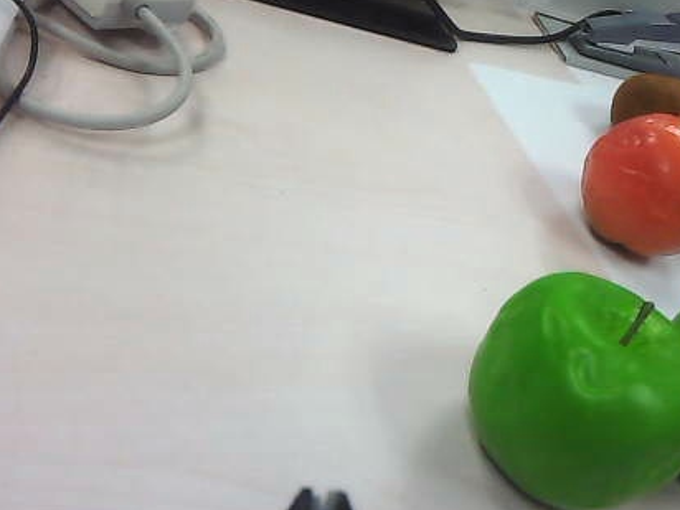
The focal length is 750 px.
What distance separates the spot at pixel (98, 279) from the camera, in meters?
approx. 0.288 m
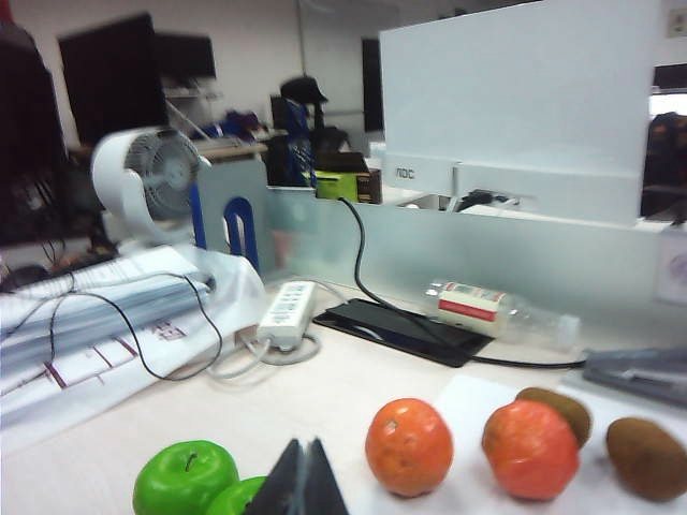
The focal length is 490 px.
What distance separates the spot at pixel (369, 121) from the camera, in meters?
approx. 3.699 m
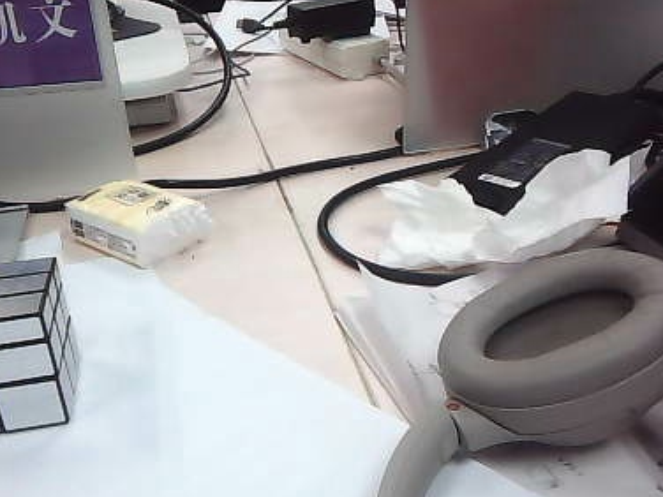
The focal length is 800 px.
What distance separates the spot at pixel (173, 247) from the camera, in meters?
approx. 0.491 m
